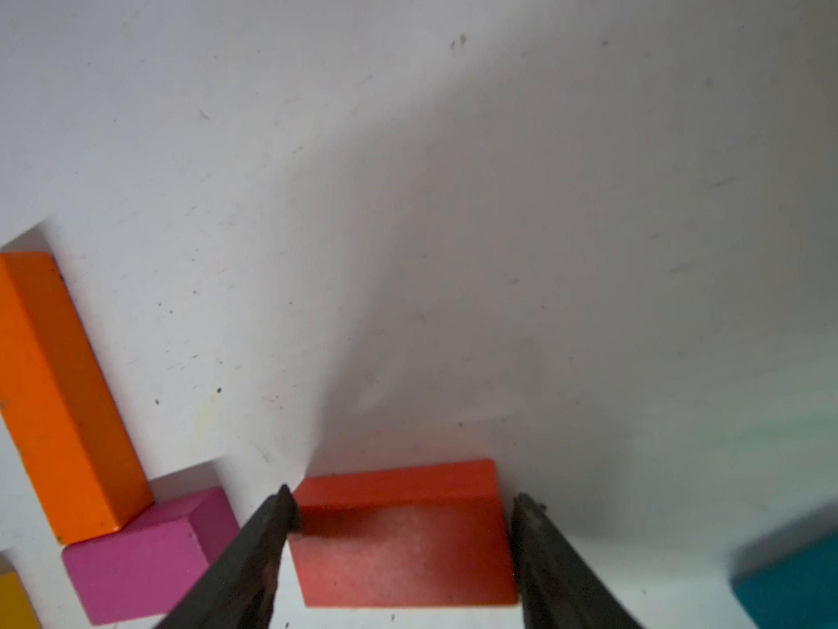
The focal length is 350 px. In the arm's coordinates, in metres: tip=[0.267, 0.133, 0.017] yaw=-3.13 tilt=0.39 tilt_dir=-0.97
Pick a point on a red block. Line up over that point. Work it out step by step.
Red block: at (407, 549)
Where the gripper would land: (393, 513)
Gap right in the picture ≈ 0.004 m
Gap up in the picture ≈ -0.006 m
Picture right, in the arm's axes = (cos(yaw), sin(yaw)) = (cos(-3.13), sin(-3.13)) = (-1.000, -0.012)
Picture up, in the arm's axes = (-sin(yaw), cos(yaw)) = (0.012, -1.000)
Move = gap right · picture right + gap up · picture up = 0.004 · (-1.000, -0.012) + (-0.006) · (0.012, -1.000) = (-0.004, 0.006) m
Target = tip + move = (0.267, 0.133) + (-0.004, 0.006) = (0.263, 0.139) m
Length of the move = √((-0.004)² + 0.006²) = 0.007 m
Lined up before moving (within 0.02 m)? 0.007 < 0.02, so yes
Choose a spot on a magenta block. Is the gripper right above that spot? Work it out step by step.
Magenta block: at (145, 556)
Where the gripper would land: (393, 513)
Gap right in the picture ≈ -0.080 m
Gap up in the picture ≈ -0.024 m
Picture right, in the arm's axes = (cos(yaw), sin(yaw)) = (cos(-3.13), sin(-3.13)) = (-1.000, -0.012)
Picture up, in the arm's axes = (-sin(yaw), cos(yaw)) = (0.012, -1.000)
Move = gap right · picture right + gap up · picture up = -0.080 · (-1.000, -0.012) + (-0.024) · (0.012, -1.000) = (0.080, 0.025) m
Target = tip + move = (0.267, 0.133) + (0.080, 0.025) = (0.347, 0.158) m
Length of the move = √(0.080² + 0.025²) = 0.084 m
Lined up (within 0.02 m)? 0.084 ≥ 0.02, so no
